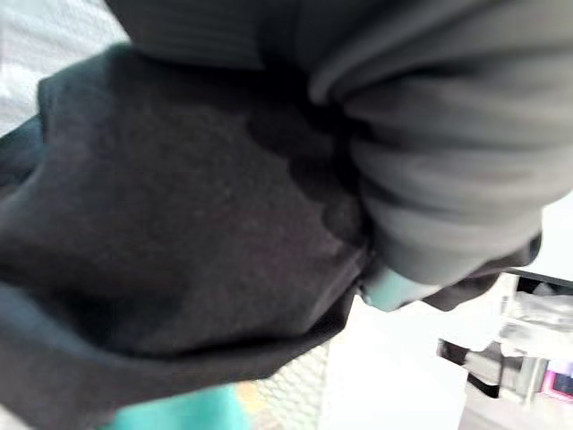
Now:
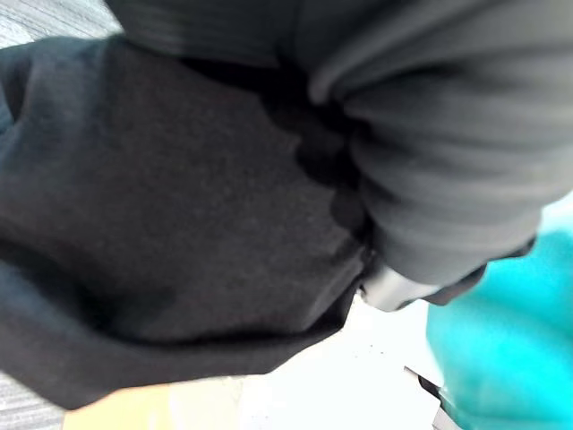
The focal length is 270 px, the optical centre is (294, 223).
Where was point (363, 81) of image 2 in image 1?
on the gripper
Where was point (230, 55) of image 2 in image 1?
on the gripper
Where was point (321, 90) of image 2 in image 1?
on the gripper
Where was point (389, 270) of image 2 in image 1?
on the gripper
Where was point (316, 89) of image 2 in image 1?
on the gripper
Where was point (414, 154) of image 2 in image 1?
on the gripper
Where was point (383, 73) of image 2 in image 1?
on the gripper
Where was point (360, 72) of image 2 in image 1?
on the gripper
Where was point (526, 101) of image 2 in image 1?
on the gripper
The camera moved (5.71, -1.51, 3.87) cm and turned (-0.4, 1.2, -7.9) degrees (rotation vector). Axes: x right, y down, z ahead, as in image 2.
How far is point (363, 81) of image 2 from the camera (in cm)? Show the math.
Same point in image 1: it moves with the camera, so can't triangulate
Depth ≈ 6.5 cm
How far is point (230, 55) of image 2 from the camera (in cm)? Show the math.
Same point in image 1: it moves with the camera, so can't triangulate
Depth ≈ 8.2 cm
